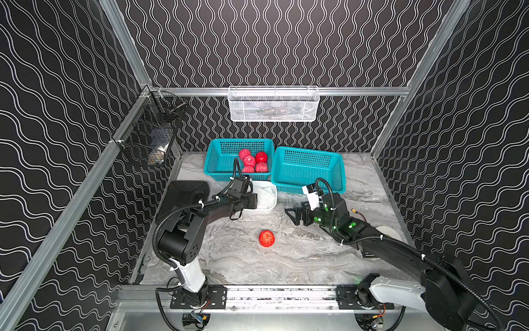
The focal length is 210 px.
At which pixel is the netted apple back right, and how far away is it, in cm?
(243, 153), 113.7 cm
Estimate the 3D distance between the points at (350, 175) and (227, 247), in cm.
74.2
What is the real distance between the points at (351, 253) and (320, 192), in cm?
35.1
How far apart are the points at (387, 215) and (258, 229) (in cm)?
62.0
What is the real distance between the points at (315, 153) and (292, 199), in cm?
28.0
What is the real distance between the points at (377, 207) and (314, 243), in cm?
37.8
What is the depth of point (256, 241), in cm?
89.2
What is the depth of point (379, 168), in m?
1.224
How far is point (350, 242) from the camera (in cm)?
59.9
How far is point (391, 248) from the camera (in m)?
0.514
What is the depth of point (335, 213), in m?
0.621
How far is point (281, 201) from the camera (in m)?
1.034
